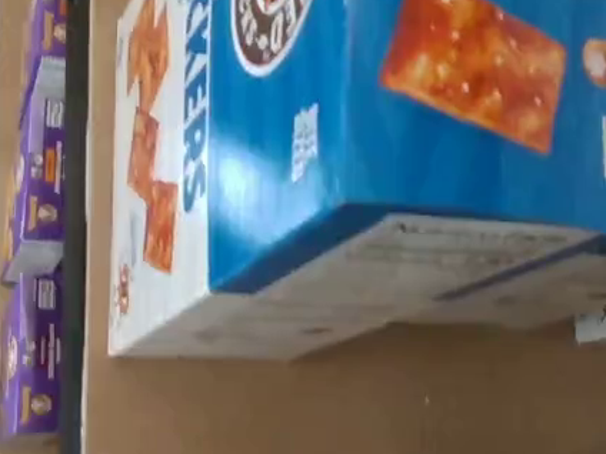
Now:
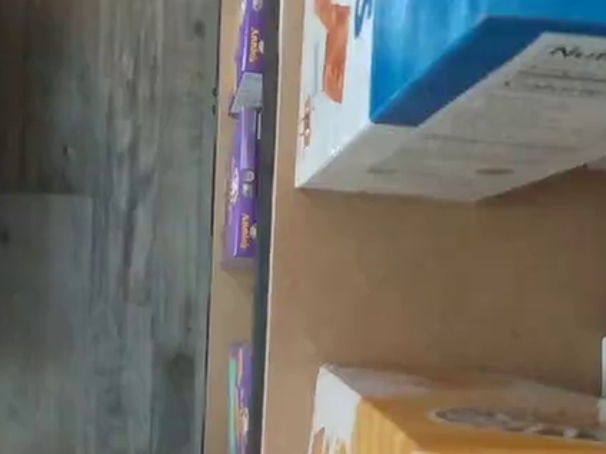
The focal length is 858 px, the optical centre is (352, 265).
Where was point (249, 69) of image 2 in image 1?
[29, 236]
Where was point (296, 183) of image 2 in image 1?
[110, 351]
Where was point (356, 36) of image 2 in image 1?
[186, 211]
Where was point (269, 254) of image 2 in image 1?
[80, 428]
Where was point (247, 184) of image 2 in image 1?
[28, 354]
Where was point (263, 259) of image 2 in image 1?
[72, 433]
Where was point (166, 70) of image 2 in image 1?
out of view
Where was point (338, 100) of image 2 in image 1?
[165, 270]
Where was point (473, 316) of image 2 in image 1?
out of view
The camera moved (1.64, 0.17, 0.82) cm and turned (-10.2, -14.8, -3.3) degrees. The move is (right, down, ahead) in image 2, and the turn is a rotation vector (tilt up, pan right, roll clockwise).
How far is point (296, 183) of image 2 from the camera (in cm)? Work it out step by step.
In image 1: (110, 351)
Lens distortion: small
Without the rotation = (110, 351) rotated by (10.2, 14.8, 3.3) degrees = (338, 189)
Disparity in x = 338 - 296 = 42 px
Pixels from centre = 338 - 352 = -14 px
Depth = (focal length * move right - pixels from centre * move ahead) / disparity = (858 * 1.64 - (-14) * 0.82) / 42 = (1407.12 - (-11.48)) / 42 = 1418.6 / 42 = 33.8 cm
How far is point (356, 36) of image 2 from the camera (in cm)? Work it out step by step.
In image 1: (186, 211)
Lens distortion: small
Without the rotation = (186, 211) rotated by (10.2, 14.8, 3.3) degrees = (417, 52)
Disparity in x = 417 - 356 = 61 px
Pixels from centre = 417 - 352 = 65 px
Depth = (focal length * move right - pixels from centre * move ahead) / disparity = (858 * 1.64 - 65 * 0.82) / 61 = (1407.12 - 53.3) / 61 = 1353.82 / 61 = 22.2 cm
